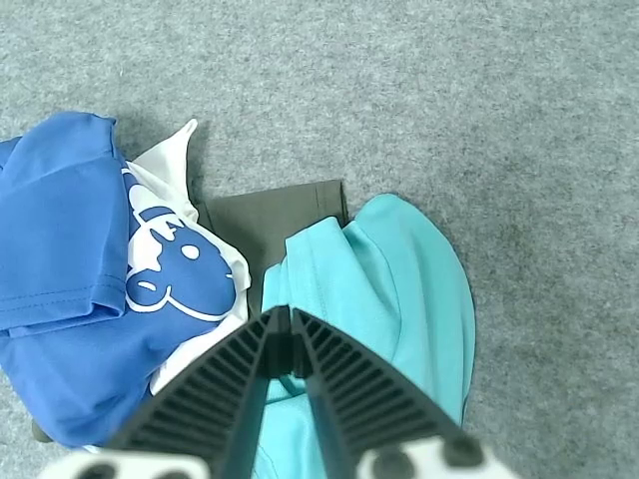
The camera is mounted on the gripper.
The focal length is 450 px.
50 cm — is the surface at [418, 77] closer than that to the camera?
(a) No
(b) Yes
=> b
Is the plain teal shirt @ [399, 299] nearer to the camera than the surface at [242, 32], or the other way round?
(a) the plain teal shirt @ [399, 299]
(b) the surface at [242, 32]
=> a
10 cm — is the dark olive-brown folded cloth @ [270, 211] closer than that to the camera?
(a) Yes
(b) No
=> b
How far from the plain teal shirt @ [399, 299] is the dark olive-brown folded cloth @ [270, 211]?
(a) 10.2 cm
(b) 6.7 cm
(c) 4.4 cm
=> a
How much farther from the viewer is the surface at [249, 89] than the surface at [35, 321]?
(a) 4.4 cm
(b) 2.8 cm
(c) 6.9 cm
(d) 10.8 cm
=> d
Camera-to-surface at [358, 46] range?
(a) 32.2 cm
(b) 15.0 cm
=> a
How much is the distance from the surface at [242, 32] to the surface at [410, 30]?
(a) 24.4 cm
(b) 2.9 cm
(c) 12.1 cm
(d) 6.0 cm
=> c
